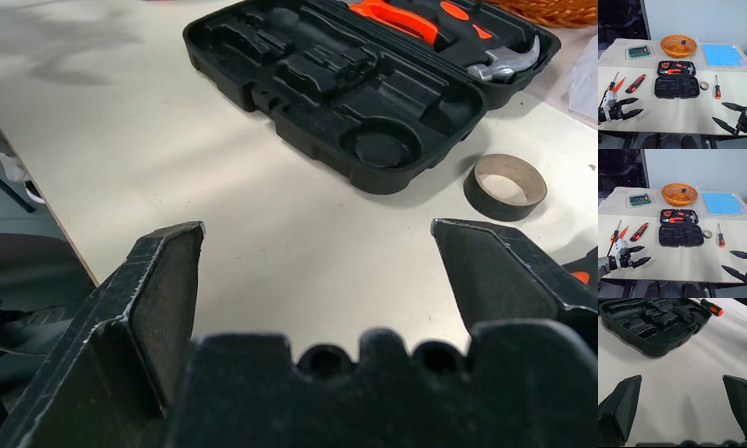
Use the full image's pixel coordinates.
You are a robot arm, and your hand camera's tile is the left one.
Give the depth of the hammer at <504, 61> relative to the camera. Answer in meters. 0.323 meters from the camera.
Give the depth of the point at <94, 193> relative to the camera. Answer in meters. 0.244 meters from the camera.
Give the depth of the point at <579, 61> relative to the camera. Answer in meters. 0.383 meters from the camera.
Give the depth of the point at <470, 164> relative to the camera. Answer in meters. 0.285 meters from the camera.
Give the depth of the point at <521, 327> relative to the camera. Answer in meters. 0.050 meters from the camera.
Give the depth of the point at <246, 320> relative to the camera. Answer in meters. 0.198 meters from the camera.
